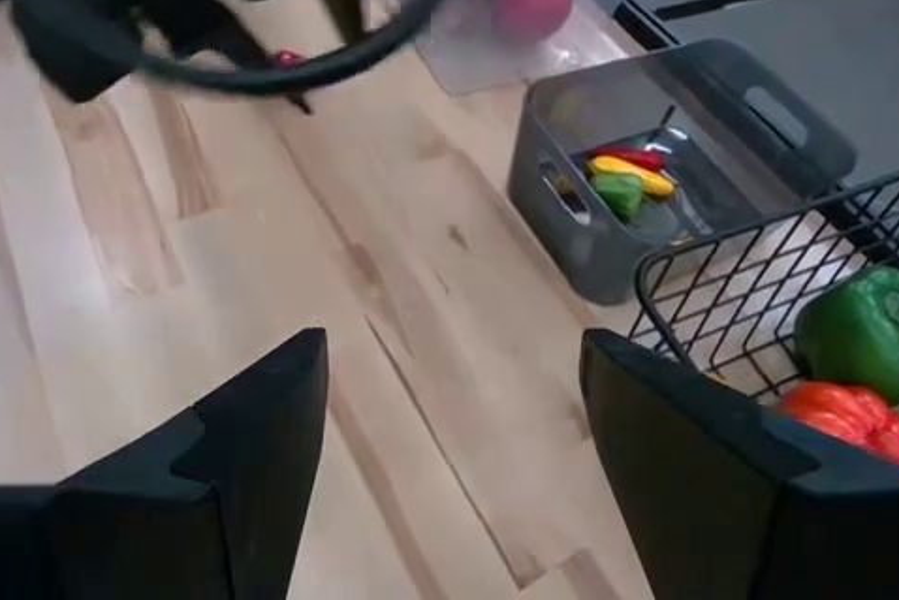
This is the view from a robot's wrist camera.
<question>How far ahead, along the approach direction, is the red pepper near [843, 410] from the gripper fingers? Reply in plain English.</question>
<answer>Depth-wise, along the approach, the red pepper near [843, 410] lies in front of the fingers by 16.6cm.</answer>
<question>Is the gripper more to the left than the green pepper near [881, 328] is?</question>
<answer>Yep</answer>
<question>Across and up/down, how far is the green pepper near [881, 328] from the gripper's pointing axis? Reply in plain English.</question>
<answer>To center the green pepper near [881, 328] on the tool axis, the gripper moves 24.3cm right and 9.5cm down.</answer>
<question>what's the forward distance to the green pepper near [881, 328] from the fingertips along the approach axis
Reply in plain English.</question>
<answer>Counting only the direction the gripper points, the green pepper near [881, 328] is ahead of the jaw tips by 19.8cm.</answer>
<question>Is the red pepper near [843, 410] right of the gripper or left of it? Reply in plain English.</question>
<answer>Relative to the gripper, the red pepper near [843, 410] is on the right.</answer>
